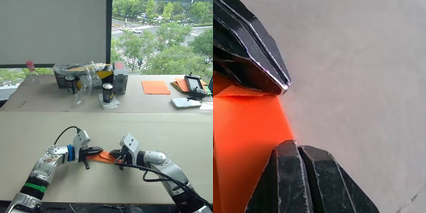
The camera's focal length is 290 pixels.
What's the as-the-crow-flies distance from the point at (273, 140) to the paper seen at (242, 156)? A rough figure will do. 13 mm
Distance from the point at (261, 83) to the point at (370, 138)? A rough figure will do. 46 mm
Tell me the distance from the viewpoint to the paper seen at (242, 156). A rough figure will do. 102 mm
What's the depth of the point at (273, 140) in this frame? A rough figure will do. 107 mm
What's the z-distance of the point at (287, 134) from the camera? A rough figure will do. 109 mm
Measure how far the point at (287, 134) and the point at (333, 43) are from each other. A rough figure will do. 52 mm
